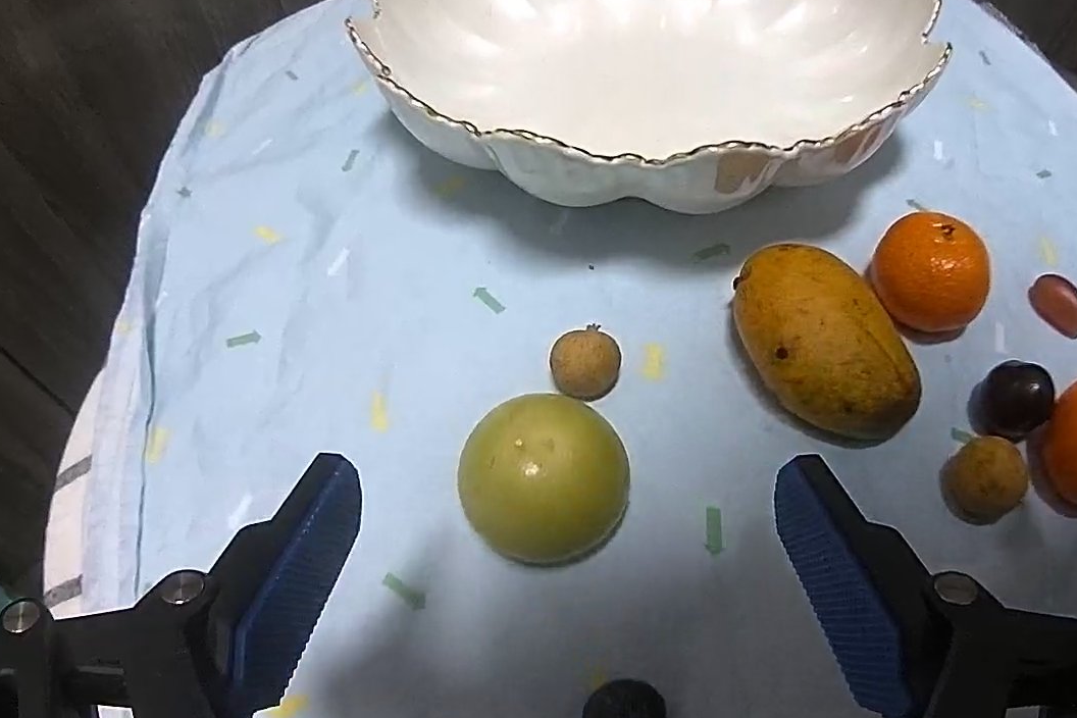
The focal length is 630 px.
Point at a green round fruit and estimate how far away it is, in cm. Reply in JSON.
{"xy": [543, 478], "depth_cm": 15.0}
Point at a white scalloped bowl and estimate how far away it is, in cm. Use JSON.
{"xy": [471, 132], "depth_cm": 20.4}
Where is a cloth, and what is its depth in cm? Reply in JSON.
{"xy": [328, 315], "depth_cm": 23.5}
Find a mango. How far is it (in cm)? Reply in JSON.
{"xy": [823, 351], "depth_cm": 17.5}
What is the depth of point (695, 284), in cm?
23.3
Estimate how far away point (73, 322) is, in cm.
45.6
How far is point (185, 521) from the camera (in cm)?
18.2
